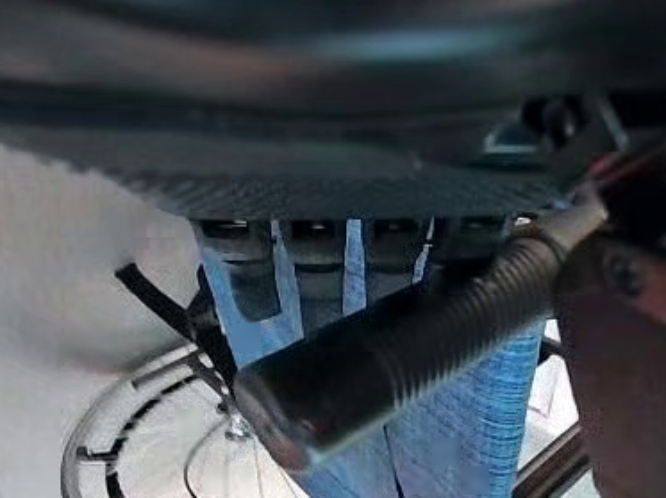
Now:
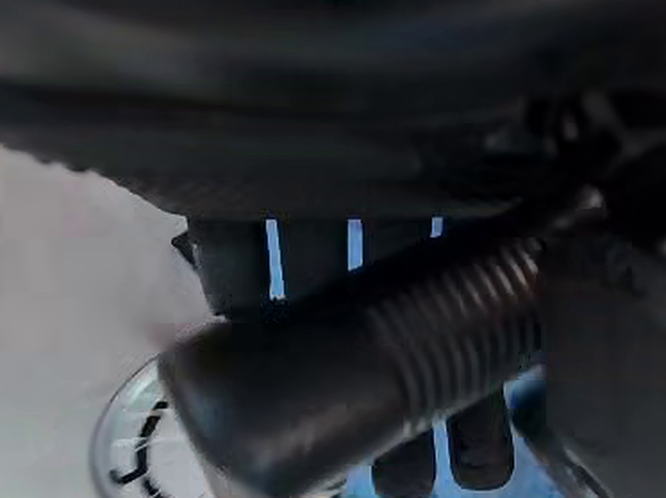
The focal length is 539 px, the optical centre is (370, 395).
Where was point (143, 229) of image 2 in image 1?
[90, 261]
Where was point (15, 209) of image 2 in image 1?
out of view
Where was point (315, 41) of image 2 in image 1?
on the gripper
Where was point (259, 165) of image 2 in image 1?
on the gripper
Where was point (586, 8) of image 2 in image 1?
on the gripper
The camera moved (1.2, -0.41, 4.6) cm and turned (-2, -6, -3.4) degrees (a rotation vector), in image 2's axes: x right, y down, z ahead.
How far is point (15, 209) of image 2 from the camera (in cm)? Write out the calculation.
Same point in image 1: out of view, so can't triangulate
Estimated depth ≈ 67.6 cm
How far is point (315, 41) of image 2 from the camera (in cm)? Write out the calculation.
Same point in image 1: it moves with the camera, so can't triangulate
Estimated depth ≈ 4.8 cm
